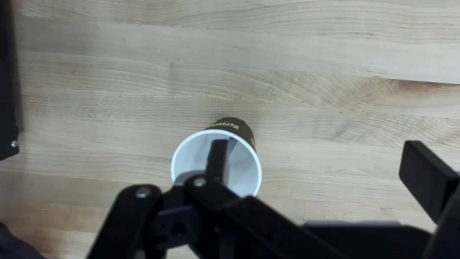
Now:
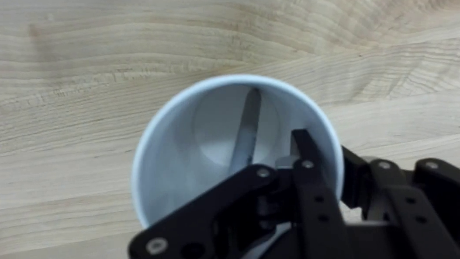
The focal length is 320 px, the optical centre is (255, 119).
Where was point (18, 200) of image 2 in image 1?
[134, 151]
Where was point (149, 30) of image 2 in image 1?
[226, 75]
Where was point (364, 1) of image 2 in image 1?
[347, 82]
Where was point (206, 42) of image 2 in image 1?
[253, 87]
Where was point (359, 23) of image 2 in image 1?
[343, 94]
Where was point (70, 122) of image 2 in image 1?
[173, 114]
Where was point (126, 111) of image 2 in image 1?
[203, 115]
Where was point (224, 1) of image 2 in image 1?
[267, 68]
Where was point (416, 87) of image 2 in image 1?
[377, 140]
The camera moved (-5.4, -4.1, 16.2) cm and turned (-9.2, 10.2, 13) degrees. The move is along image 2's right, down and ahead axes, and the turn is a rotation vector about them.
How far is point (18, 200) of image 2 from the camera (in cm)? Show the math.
Same point in image 1: (134, 151)
Lens distortion: small
Corrected for the turn = (134, 151) rotated by (9.2, -10.2, -13) degrees = (71, 136)
Parallax in y = 136 - 200 = -64 px
Pixels from centre = 136 - 119 = 17 px
Depth = (focal length * move down - pixels from centre * move ahead) / parallax = (320 * (-4.1) - 17 * 16.2) / (-64) = (-1312 - 275.4) / (-64) = -1587.4 / (-64) = 24.8 cm
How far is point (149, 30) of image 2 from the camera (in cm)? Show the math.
Same point in image 1: (226, 75)
Lens distortion: small
Corrected for the turn = (226, 75) rotated by (9.2, -10.2, -13) degrees = (149, 34)
Parallax in y = 34 - 30 = 4 px, too small to triangulate
Depth by eye: about 20.9 cm
